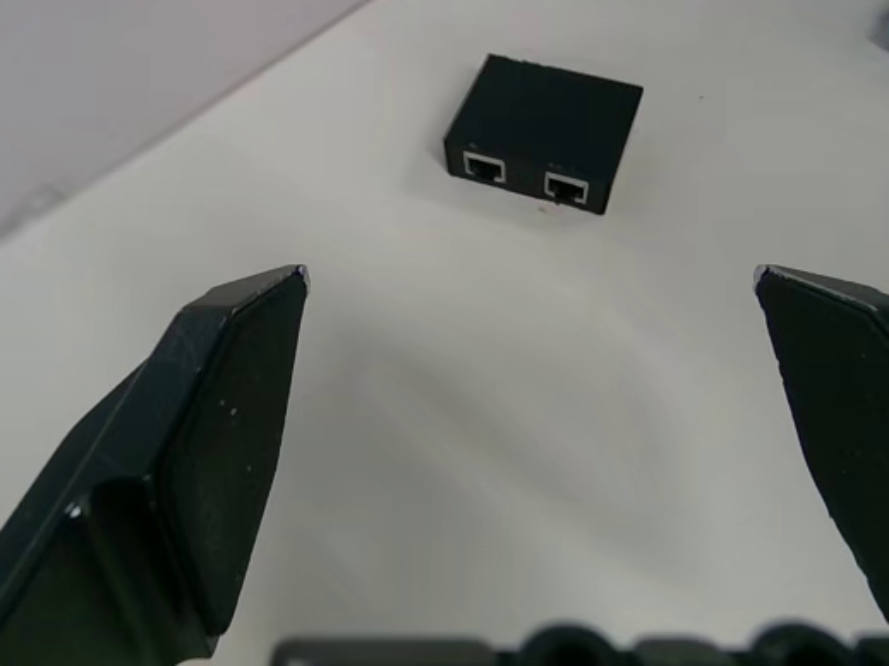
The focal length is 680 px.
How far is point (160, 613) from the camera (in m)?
0.064
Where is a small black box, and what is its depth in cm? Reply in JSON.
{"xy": [538, 129], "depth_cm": 21.8}
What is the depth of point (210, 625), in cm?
6.9
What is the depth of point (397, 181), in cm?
23.0
